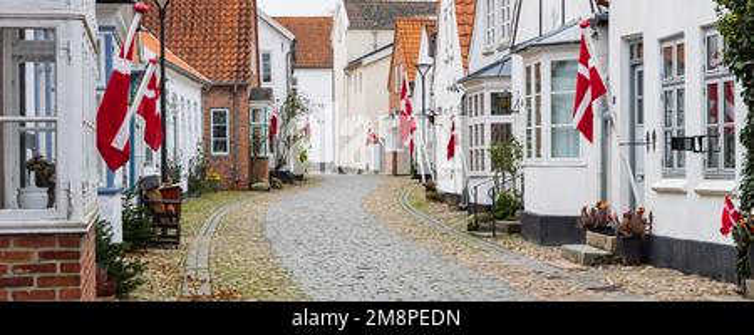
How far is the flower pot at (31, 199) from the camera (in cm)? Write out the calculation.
Endpoints: (18, 197), (48, 197)
Actual size ≈ 19.0 cm
Size in pixels = 48 − 18 = 30 px
Focal length ≈ 1380 px
Distance from the camera = focal length × actual size / size in pixels = 1380 × 19.0 / 30 = 874.0 cm
